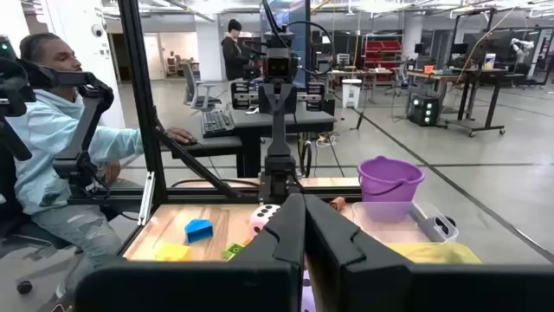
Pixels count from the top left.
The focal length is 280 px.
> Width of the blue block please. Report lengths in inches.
2.4 inches
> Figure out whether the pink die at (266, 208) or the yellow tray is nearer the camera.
the yellow tray
